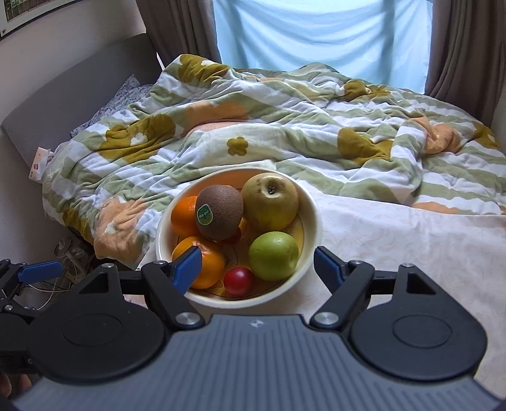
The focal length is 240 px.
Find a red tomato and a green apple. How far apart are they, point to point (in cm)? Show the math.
Red tomato: pixel (237, 281), depth: about 22.4 cm
Green apple: pixel (274, 251), depth: about 21.7 cm
Offset across the image: about 4.9 cm
Depth offset = 22.4 - 21.7 = 0.7 cm
Total distance = sqrt(offset across the image^2 + depth offset^2) = sqrt(4.9^2 + 0.7^2) = 4.9 cm
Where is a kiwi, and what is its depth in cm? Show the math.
Location: (218, 206)
Opposite edges: (219, 184), (219, 240)
Apparent size = 240 - 184 = 56 px
Physical size: about 6.0 cm
Distance from the camera = focal length * physical size / apparent size = 240 * 6.0 / 56 = 25.7 cm
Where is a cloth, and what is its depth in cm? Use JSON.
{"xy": [350, 137], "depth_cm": 62.5}
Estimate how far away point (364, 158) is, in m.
0.606
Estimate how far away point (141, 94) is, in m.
1.078
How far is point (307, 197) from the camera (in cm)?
28.1
